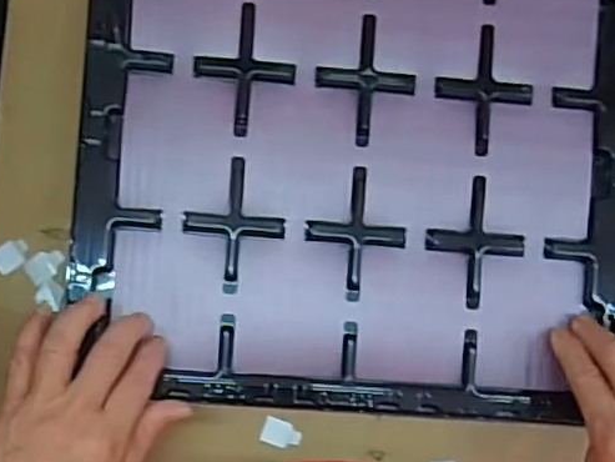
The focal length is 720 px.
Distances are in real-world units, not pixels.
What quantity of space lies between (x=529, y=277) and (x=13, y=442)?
0.34 m

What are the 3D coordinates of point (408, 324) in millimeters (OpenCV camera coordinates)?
(68, 64, 480)

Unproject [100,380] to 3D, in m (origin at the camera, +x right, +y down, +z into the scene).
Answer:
(-0.121, 0.088, 0.411)

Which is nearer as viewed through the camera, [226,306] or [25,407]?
[25,407]

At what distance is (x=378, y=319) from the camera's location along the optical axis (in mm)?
478

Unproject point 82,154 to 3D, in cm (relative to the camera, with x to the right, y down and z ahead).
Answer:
(-14.9, -4.9, 48.3)

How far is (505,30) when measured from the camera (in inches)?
20.29

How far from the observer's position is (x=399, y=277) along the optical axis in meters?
0.48

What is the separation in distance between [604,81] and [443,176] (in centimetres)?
13.1

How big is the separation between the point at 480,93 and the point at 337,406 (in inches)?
9.24

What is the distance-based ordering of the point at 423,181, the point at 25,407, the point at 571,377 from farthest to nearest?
1. the point at 423,181
2. the point at 571,377
3. the point at 25,407

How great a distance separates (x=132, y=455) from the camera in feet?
1.36

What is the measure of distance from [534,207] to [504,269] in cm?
4.8

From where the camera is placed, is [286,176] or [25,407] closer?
[25,407]

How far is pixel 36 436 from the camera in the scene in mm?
392

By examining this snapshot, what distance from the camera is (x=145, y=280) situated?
474mm

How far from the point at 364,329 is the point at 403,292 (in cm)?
3.6

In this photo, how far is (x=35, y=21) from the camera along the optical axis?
0.52 metres

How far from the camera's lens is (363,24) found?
509 mm

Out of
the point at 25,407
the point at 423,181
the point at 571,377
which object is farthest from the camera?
the point at 423,181

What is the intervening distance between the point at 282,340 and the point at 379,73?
0.19 m

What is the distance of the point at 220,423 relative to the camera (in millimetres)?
490
